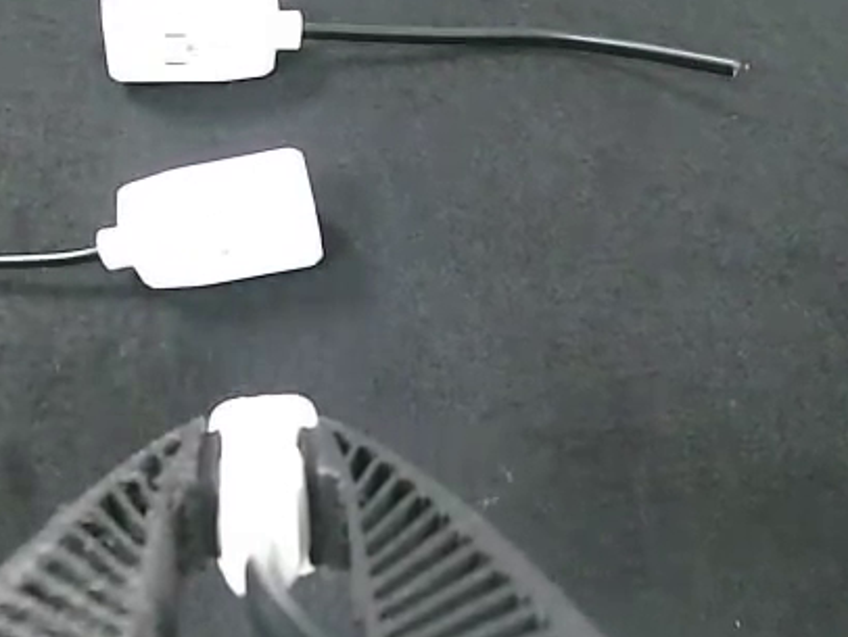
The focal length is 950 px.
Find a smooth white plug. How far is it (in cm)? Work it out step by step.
Position in the image: (232, 220)
Opposite edges: (96, 246), (313, 204)
Apparent span = √((313 - 96)² + (246 - 204)²) = 221 px
Physical span ≈ 5.6 cm
Depth = focal length · physical span / apparent span = 950 · 5.6 / 221 = 24.1 cm
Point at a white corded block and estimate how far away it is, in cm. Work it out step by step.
Position in the image: (260, 481)
Opposite edges: (218, 494), (305, 494)
Apparent span = 305 - 218 = 87 px
Physical span ≈ 1.1 cm
Depth = focal length · physical span / apparent span = 950 · 1.1 / 87 = 12.0 cm
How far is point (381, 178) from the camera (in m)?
0.259
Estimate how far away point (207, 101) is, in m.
0.272
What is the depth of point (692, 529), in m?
0.217
